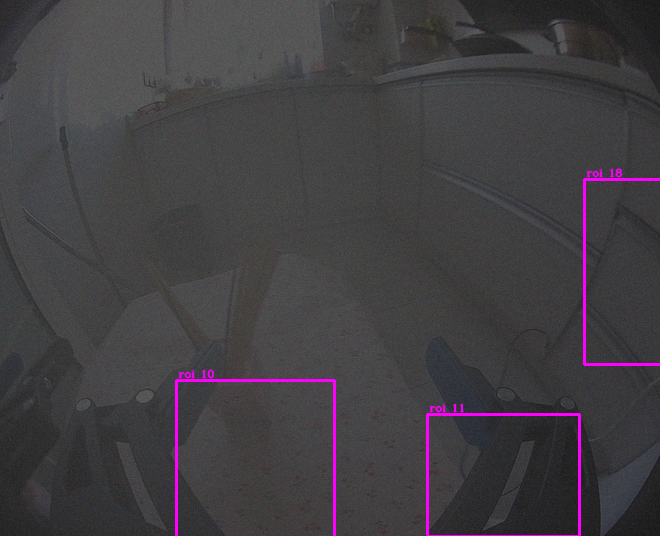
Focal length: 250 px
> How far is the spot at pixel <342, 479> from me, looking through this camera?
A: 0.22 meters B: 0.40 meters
A
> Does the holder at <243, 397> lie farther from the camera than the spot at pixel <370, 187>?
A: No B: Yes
A
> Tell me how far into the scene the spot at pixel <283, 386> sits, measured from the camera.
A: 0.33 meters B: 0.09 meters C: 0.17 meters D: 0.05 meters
A
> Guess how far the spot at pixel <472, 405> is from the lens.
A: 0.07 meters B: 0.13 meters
A
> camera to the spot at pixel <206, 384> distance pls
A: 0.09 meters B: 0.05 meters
A
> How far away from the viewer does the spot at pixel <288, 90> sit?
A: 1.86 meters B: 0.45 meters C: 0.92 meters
C
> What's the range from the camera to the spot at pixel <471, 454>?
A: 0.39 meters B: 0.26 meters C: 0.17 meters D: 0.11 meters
A
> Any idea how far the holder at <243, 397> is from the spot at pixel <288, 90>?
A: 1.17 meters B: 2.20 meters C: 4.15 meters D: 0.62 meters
A
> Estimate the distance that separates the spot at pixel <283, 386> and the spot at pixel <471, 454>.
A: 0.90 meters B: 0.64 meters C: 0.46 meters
C
